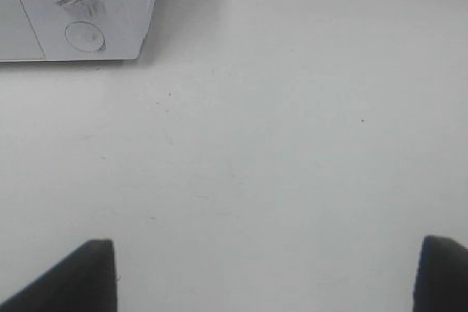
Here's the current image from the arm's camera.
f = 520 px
the round button at pixel (84, 36) distance from lens = 0.504 m
L/R of the round button at pixel (84, 36) w.r.t. gripper = left
